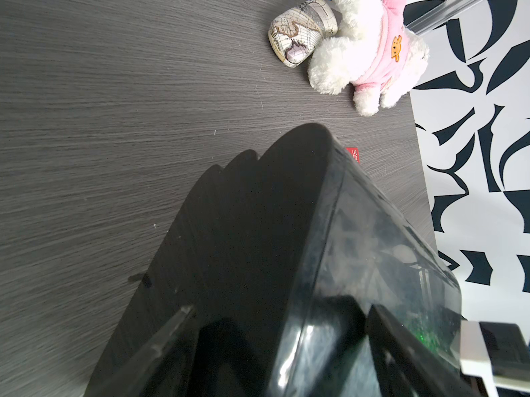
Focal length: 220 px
**Determine the lateral and vertical displacement of the end effector required to align it with the white plush toy in the gripper's own frame. Answer in a sentence.**
Move 167 mm right and 110 mm up.

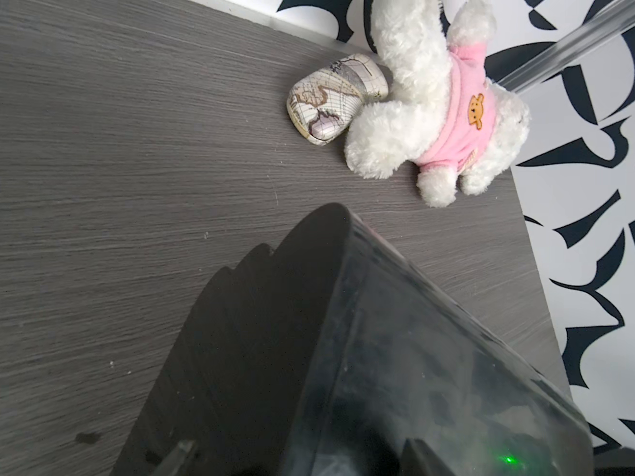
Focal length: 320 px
**Determine the lateral and vertical displacement of the end effector required to align it with the white plush toy in the gripper's own frame. Answer in a sentence.**
Move 184 mm right and 68 mm up.

